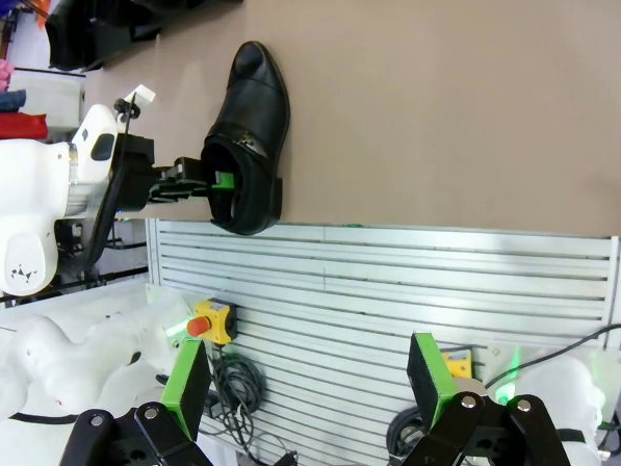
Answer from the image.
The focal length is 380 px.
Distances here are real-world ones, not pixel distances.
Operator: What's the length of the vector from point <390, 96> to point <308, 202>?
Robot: 17.6cm.
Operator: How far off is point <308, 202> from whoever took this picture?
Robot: 50.6cm.
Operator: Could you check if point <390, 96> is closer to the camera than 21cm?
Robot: No.
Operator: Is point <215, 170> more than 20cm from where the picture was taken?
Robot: Yes.
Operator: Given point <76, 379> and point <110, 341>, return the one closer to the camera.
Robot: Point <76, 379>.
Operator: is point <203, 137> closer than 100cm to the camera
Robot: Yes.
